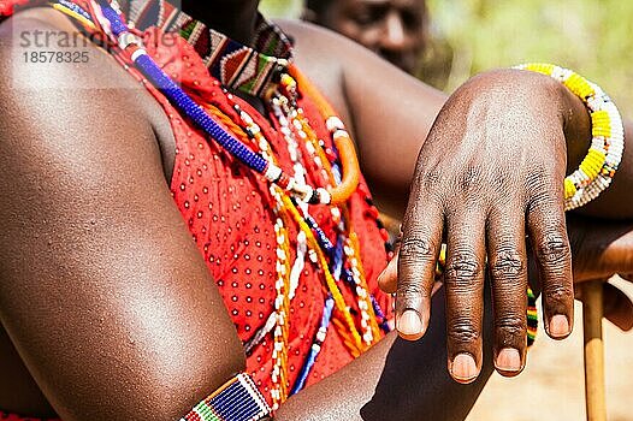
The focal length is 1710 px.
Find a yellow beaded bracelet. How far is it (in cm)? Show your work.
Position in the image: (601, 136)
Edge pixels: (578, 73), (601, 193)
Size in pixels = sqrt((601 - 578)**2 + (193 - 73)**2) = 122 px
Actual size ~ 7.0 cm
Distance = focal length * actual size / size in pixels = 1710 * 7.0 / 122 = 98.1 cm
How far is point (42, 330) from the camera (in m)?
0.88
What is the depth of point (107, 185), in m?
0.89
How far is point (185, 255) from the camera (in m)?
0.90
